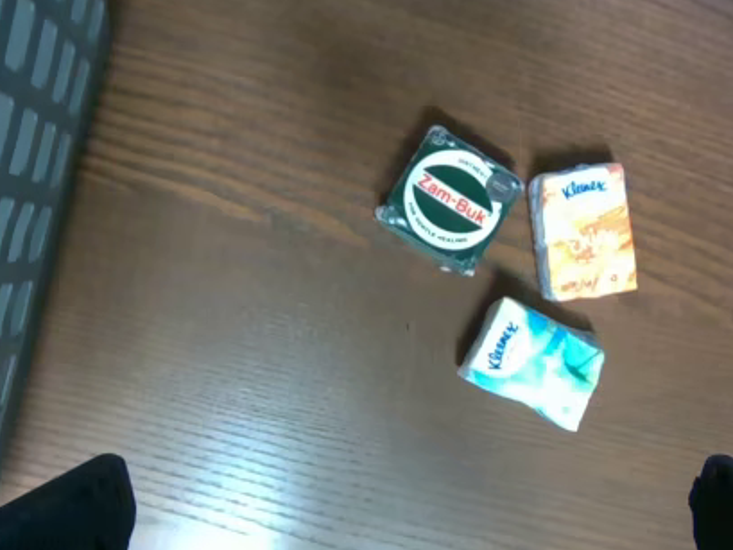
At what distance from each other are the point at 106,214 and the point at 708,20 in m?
0.386

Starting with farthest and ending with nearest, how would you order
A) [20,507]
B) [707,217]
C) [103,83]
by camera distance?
[707,217], [103,83], [20,507]

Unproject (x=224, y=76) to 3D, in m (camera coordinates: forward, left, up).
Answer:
(0.338, 0.079, 0.113)

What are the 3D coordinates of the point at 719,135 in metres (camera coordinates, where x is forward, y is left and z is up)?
(0.358, -0.227, 0.090)

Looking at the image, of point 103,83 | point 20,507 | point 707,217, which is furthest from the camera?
point 707,217

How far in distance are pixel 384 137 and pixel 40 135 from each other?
17.4 cm

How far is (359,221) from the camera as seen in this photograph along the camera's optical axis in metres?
0.343

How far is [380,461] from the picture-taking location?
343 mm

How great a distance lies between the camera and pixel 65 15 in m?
0.252

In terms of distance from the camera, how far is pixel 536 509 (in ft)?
1.145

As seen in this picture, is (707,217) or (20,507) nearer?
(20,507)

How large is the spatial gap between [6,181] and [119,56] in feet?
0.428

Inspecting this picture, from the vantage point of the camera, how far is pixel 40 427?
33.0 centimetres

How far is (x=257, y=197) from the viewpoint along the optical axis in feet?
1.112

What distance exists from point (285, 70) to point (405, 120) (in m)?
0.075

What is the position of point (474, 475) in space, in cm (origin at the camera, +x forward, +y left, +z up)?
(34.7, -6.6, -12.2)

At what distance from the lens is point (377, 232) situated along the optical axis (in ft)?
1.127

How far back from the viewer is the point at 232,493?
337mm

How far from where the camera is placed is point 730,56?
0.359 metres

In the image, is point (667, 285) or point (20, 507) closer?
point (20, 507)

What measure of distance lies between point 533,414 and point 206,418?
193 mm

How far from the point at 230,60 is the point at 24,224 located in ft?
0.473

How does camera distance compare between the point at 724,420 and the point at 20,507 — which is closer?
the point at 20,507
